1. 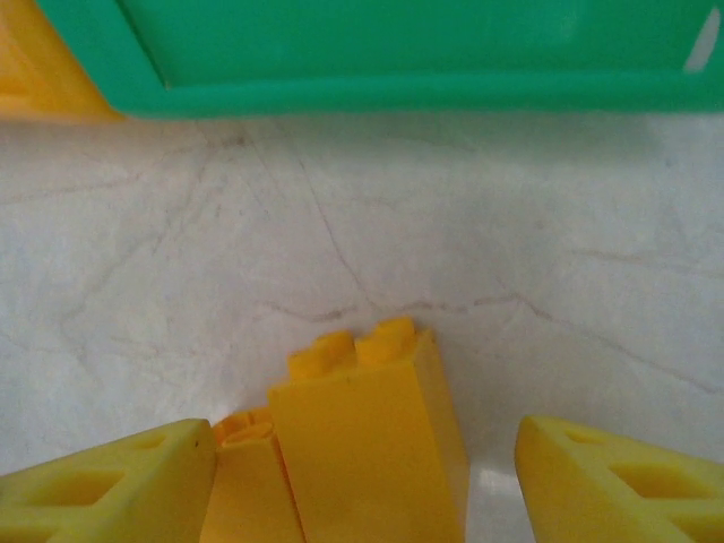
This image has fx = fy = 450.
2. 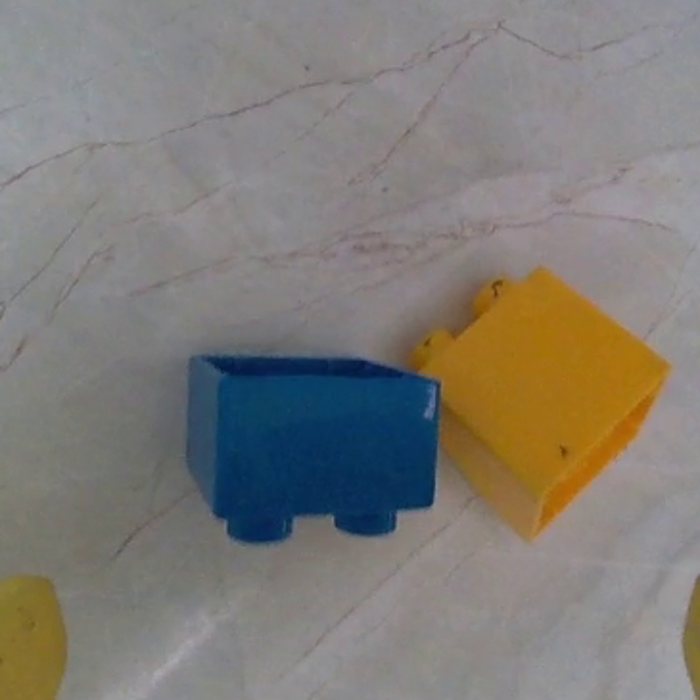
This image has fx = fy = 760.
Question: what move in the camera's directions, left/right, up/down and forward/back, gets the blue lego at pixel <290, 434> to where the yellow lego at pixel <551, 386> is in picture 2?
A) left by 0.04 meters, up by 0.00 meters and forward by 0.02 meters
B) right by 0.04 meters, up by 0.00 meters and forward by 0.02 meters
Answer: B

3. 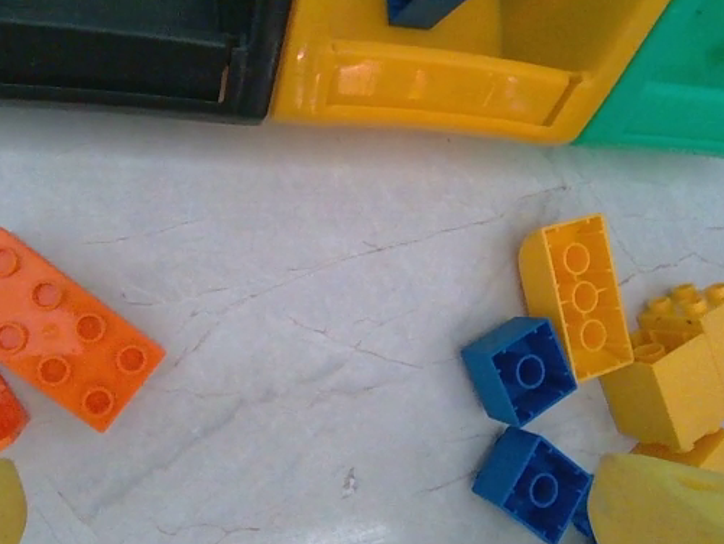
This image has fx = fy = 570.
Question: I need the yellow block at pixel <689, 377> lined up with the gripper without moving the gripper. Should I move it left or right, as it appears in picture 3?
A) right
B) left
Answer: B

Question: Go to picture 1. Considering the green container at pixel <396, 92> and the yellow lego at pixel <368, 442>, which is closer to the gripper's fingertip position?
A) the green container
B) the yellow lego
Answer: B

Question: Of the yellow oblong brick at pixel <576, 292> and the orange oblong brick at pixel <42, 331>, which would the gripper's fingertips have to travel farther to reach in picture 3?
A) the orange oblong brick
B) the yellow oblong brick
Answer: B

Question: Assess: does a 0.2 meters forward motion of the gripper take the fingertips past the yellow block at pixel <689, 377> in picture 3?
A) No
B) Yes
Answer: B

